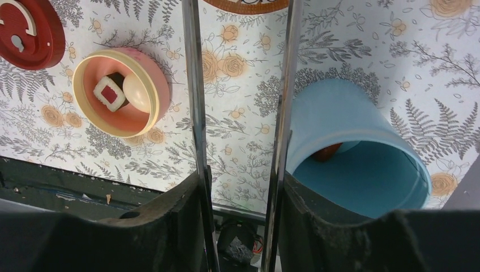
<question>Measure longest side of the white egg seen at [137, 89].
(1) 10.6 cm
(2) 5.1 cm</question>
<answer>2</answer>
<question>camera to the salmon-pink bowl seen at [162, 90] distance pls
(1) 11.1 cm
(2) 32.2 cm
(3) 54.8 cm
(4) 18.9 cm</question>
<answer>2</answer>
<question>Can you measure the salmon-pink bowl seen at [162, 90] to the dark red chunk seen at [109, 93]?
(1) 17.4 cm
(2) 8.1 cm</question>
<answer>2</answer>
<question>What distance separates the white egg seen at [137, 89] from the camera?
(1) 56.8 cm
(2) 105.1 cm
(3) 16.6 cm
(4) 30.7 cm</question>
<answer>4</answer>
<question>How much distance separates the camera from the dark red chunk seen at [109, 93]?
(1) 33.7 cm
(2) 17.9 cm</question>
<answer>1</answer>
